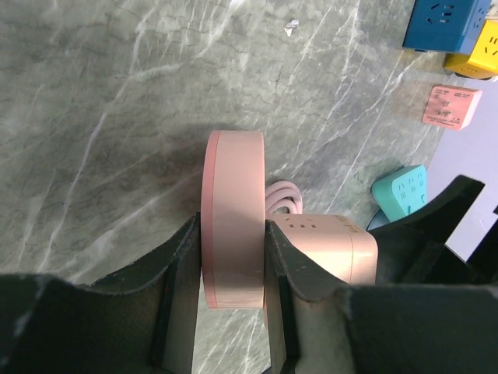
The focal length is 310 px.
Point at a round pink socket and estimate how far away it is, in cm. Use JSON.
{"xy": [232, 204], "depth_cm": 13.1}
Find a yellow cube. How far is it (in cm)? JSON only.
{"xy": [479, 65], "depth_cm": 43.4}
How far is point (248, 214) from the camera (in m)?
0.131
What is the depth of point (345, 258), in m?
0.153
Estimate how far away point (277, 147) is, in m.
0.255
